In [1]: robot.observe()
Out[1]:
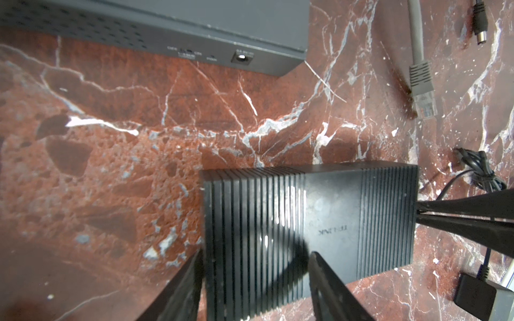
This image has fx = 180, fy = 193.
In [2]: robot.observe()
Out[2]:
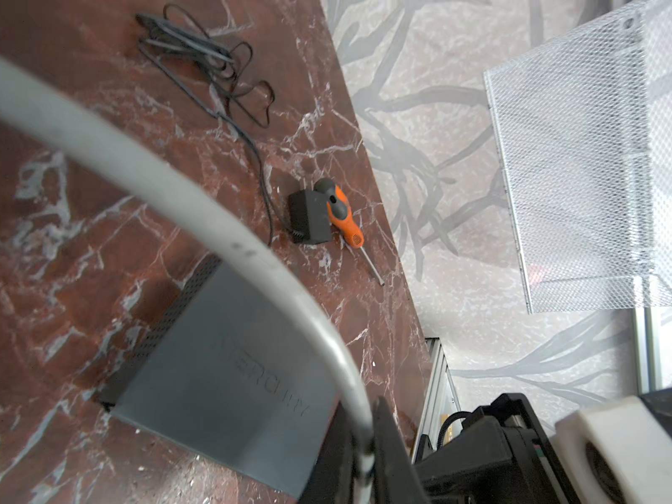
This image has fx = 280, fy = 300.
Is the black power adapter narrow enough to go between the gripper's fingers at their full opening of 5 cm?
Yes
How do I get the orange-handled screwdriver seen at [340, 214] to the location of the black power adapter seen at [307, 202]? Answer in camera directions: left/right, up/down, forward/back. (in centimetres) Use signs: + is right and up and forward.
[-3, +1, -5]
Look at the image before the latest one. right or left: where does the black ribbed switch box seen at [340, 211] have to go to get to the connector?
right
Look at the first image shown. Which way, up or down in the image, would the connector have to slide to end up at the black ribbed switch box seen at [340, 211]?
down
